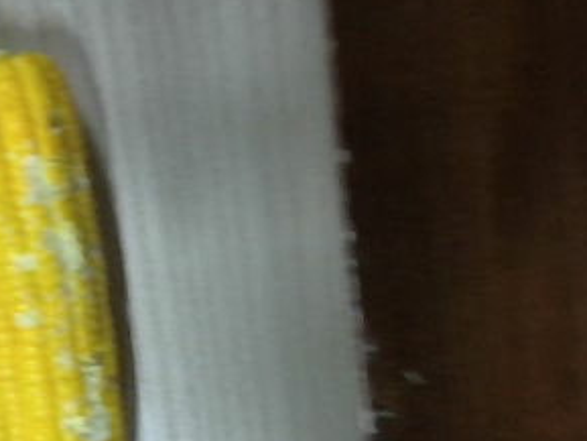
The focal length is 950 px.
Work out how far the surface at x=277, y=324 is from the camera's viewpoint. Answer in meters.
It's 0.308 m away.

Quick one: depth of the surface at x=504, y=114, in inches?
About 8.8 in from the camera.

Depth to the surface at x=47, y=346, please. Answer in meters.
I'd estimate 0.268 m.

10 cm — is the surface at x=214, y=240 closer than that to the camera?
No.

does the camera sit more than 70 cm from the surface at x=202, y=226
No.

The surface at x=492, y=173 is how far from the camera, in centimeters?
Maybe 22.8 cm.

